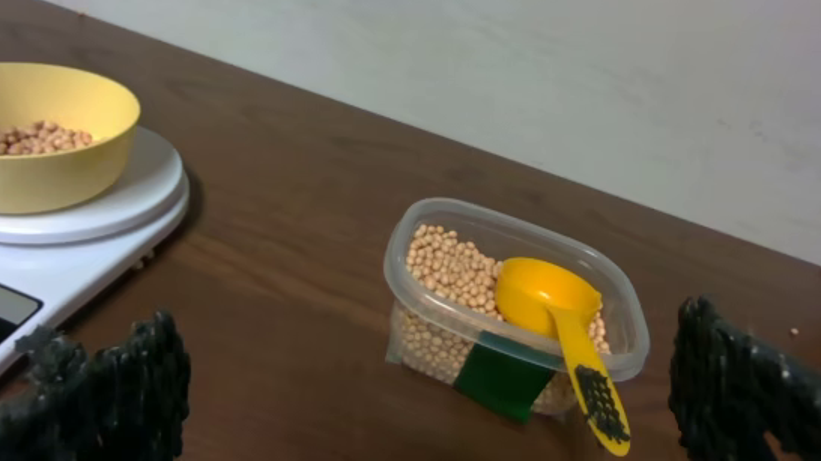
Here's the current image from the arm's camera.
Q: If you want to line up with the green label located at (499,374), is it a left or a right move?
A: Right, no doubt.
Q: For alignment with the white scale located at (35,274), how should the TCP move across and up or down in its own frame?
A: The alignment correction needed for the white scale located at (35,274) in the gripper's frame is 20.7cm to the left and 7.8cm down.
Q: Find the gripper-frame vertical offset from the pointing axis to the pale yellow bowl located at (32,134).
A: It's 2.8cm down in the gripper's frame.
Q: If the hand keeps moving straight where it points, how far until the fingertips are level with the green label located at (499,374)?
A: Approximately 13.4cm.
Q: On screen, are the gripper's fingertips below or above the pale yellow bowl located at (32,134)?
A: In the picture, the gripper's fingertips are below the pale yellow bowl located at (32,134).
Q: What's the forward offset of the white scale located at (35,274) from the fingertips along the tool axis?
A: 14.3cm.
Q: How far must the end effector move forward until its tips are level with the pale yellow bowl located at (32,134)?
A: That'd be 22.9cm.
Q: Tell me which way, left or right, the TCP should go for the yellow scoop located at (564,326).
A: Right for the yellow scoop located at (564,326).
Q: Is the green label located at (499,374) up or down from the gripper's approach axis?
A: In the gripper frame, the vertical direction toward the green label located at (499,374) is down.
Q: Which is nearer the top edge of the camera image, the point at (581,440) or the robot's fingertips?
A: The robot's fingertips are closer to the top edge than the point at (581,440).
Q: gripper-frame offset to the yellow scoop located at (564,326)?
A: Go 7.7cm to the right, 10.8cm down and 13.8cm forward.
